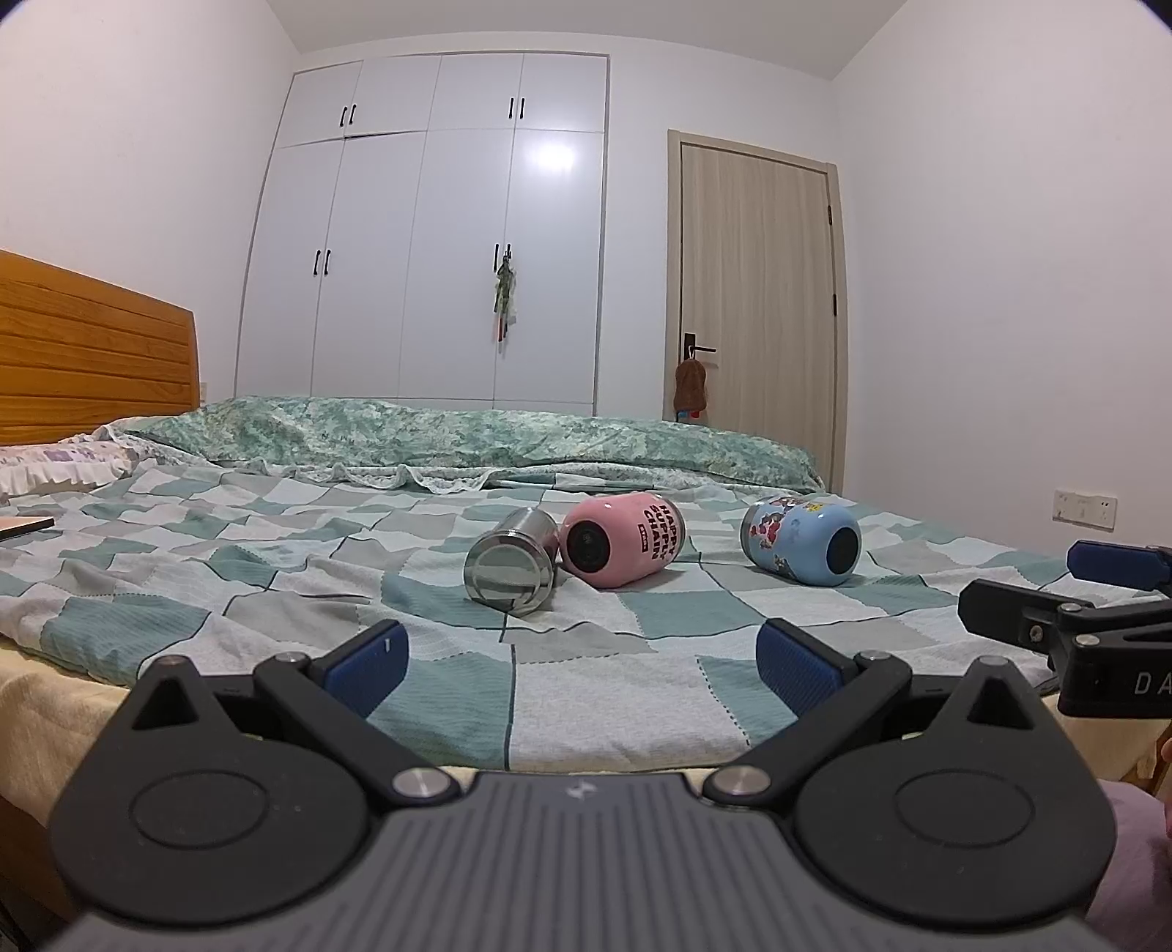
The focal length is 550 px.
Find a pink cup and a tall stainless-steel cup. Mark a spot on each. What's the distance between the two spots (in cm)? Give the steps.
Pink cup: at (616, 540), depth ≈ 44.8 cm
Tall stainless-steel cup: at (510, 567), depth ≈ 37.4 cm
Difference across the image ≈ 7.8 cm
Depth difference = 44.8 - 37.4 = 7.4 cm
Straight-line distance = sqrt(difference across the image^2 + depth difference^2) = sqrt(7.8^2 + 7.4^2) = 10.8 cm
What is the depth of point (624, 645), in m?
0.321
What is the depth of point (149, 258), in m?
1.389
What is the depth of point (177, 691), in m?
0.072
